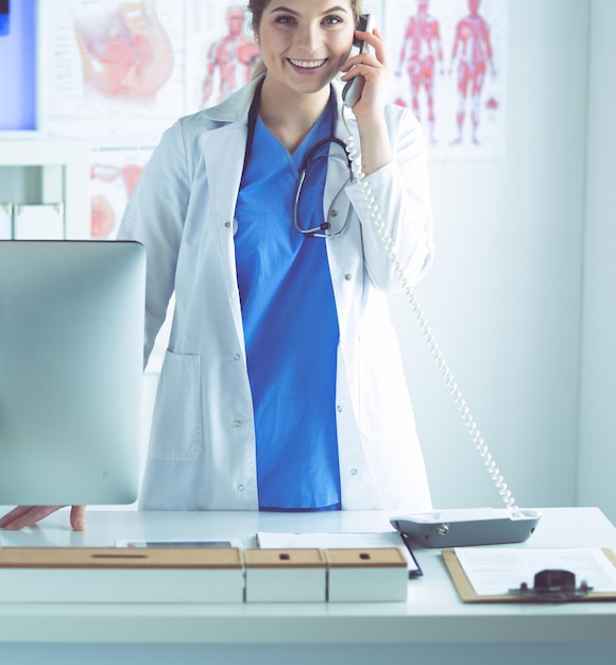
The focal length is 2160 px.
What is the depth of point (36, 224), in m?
5.042
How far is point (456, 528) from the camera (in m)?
3.263
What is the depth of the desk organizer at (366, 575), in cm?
299.9
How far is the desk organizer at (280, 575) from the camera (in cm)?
299.7
